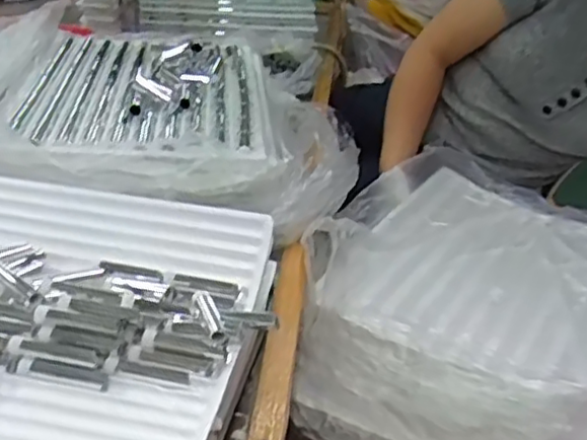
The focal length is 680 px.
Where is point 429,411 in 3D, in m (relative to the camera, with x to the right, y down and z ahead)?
(0.133, 0.188, 0.678)

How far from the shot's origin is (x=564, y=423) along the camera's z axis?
1.931 feet

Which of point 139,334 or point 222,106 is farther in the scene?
point 222,106

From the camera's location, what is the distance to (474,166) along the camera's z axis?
3.650ft

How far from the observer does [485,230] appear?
0.941 metres

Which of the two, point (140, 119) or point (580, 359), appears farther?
point (140, 119)

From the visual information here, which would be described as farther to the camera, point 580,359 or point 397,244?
point 397,244

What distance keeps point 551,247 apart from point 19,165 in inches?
26.33

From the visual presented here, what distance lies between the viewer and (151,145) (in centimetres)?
75.7

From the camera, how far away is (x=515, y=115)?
109.2 cm

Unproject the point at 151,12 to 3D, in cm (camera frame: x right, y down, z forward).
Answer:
(-32.0, -46.7, 152.1)

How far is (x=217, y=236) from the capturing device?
0.609m

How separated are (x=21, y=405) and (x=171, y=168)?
1.111 feet

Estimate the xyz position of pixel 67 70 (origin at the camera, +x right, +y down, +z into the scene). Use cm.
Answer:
(-31.6, -20.9, 94.3)

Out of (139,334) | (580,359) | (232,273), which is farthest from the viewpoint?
(580,359)

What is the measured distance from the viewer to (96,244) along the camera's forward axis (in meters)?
0.606

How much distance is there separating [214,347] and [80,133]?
14.89 inches

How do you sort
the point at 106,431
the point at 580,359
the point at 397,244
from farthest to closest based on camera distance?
1. the point at 397,244
2. the point at 580,359
3. the point at 106,431

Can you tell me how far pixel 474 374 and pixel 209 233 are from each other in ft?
0.986

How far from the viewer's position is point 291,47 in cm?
138.4

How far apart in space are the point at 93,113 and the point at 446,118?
0.616m

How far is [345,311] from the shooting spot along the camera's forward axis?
0.757m

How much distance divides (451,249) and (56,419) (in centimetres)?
57.1
